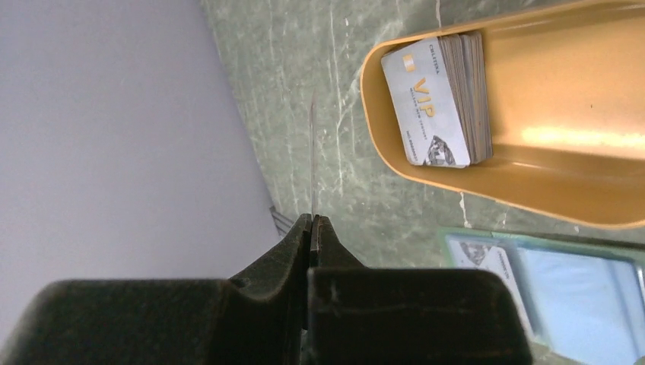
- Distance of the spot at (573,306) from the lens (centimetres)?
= 22.4
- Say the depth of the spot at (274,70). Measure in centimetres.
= 45.9
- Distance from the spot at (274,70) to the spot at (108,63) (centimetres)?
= 31.5
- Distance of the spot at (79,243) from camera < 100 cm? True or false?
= true
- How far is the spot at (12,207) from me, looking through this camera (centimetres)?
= 51.6
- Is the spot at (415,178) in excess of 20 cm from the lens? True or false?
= true
